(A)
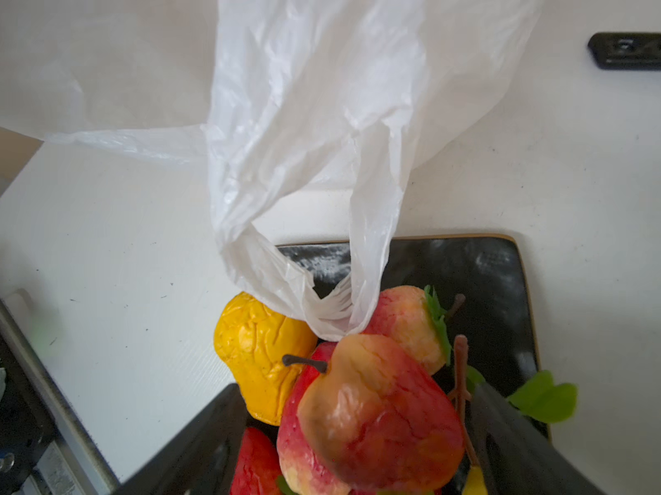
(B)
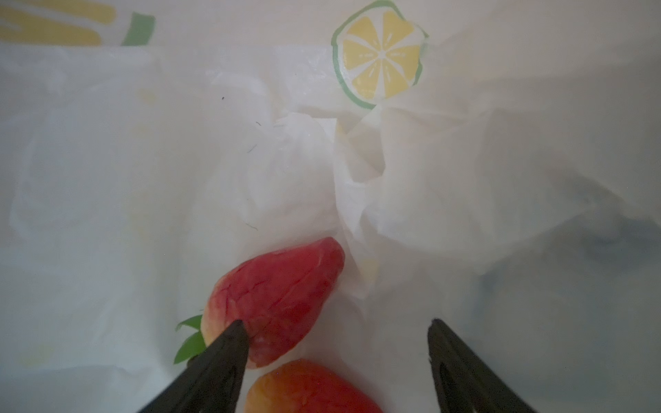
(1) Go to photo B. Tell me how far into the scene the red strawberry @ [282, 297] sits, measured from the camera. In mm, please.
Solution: 105
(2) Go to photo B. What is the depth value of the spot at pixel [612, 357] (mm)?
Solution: 112
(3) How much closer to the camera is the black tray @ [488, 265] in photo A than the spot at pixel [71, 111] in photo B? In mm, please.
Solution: 41
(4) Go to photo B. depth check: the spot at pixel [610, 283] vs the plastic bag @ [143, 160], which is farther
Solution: plastic bag @ [143, 160]
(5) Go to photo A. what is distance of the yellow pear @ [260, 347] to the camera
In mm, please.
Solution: 164
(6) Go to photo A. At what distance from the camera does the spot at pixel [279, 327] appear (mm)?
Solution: 165
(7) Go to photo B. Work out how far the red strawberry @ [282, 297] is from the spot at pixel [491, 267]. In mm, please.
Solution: 112
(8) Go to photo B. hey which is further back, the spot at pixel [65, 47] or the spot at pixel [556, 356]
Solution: spot at pixel [65, 47]
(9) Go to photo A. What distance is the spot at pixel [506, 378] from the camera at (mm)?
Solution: 158
